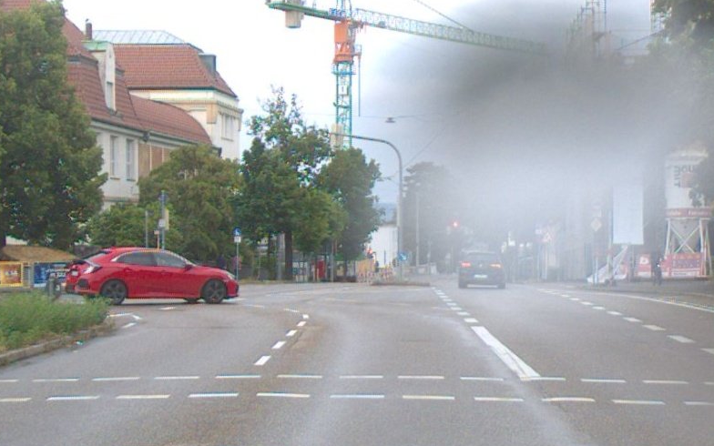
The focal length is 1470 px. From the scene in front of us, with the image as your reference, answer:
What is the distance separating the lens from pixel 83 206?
6829 cm

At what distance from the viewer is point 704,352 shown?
21.2 meters

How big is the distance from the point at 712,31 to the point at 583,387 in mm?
40505

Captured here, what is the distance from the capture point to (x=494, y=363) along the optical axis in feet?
60.8

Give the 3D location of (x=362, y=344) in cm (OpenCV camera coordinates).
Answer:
(8, 174, 2199)

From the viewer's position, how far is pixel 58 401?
14010mm

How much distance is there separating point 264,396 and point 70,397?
202cm

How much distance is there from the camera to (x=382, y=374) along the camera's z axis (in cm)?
1685

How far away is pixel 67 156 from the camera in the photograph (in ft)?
220

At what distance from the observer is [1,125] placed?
67852mm

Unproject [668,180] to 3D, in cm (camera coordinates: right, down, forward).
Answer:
(1655, -214, 7789)

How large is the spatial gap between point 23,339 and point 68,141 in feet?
156

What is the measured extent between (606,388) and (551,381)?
64cm

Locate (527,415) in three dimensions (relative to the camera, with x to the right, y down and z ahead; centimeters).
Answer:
(150, 161, 1289)

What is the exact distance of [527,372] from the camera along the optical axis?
56.5 feet

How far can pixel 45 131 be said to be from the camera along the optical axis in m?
65.3
